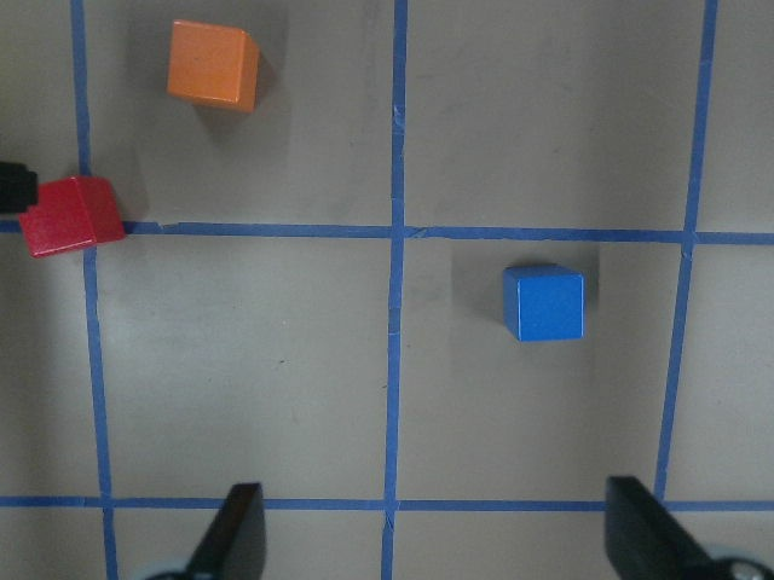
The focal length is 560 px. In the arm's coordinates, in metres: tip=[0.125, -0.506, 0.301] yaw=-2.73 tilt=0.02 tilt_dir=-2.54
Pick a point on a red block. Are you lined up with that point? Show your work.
Red block: at (74, 216)
Where the gripper would land: (397, 321)
Offset right in the picture ≈ -0.225 m
Offset up in the picture ≈ 0.089 m
Picture right, in the arm's axes = (cos(yaw), sin(yaw)) = (cos(-2.73), sin(-2.73)) = (-0.916, -0.400)
Picture up, in the arm's axes = (-sin(yaw), cos(yaw)) = (0.400, -0.916)
Move = offset right * picture right + offset up * picture up = -0.225 * (-0.916, -0.400) + 0.089 * (0.400, -0.916) = (0.242, 0.008) m
New position = tip + move = (0.125, -0.506) + (0.242, 0.008) = (0.367, -0.498) m
Length of the move = sqrt(0.242^2 + 0.008^2) = 0.242 m
Lined up (within 0.02 m)? 0.242 >= 0.02, so no
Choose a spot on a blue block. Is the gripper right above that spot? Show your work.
Blue block: at (541, 295)
Where the gripper would land: (397, 321)
Offset right in the picture ≈ 0.104 m
Offset up in the picture ≈ 0.025 m
Picture right, in the arm's axes = (cos(yaw), sin(yaw)) = (cos(-2.73), sin(-2.73)) = (-0.916, -0.400)
Picture up, in the arm's axes = (-sin(yaw), cos(yaw)) = (0.400, -0.916)
Move = offset right * picture right + offset up * picture up = 0.104 * (-0.916, -0.400) + 0.025 * (0.400, -0.916) = (-0.085, -0.065) m
New position = tip + move = (0.125, -0.506) + (-0.085, -0.065) = (0.040, -0.571) m
Length of the move = sqrt((-0.085)^2 + (-0.065)^2) = 0.107 m
Lined up (within 0.02 m)? 0.107 >= 0.02, so no
